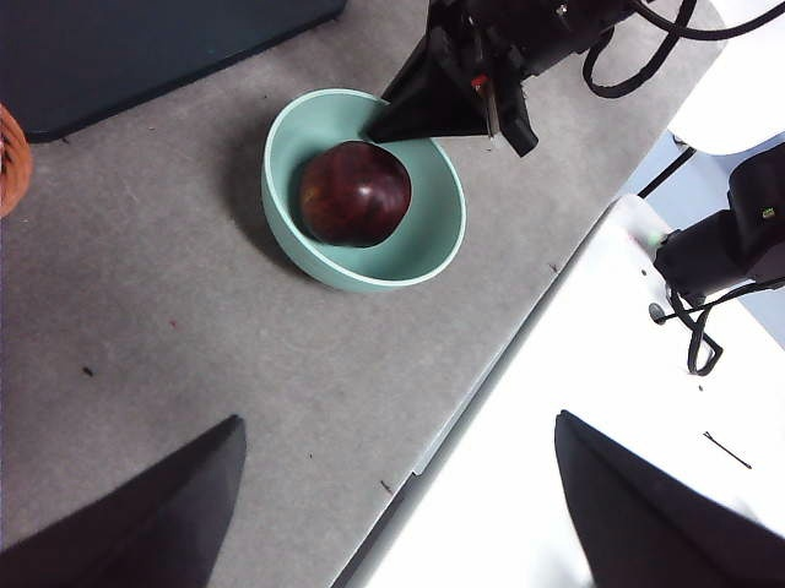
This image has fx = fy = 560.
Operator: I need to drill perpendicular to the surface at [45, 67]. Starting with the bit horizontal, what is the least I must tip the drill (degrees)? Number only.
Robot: 88
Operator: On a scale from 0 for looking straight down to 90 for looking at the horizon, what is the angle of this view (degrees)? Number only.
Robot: 35
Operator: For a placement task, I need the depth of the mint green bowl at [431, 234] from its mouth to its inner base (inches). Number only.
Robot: 2.0
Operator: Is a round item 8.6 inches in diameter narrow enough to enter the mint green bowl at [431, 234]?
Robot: No.
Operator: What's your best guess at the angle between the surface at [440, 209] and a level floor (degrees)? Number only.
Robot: 66
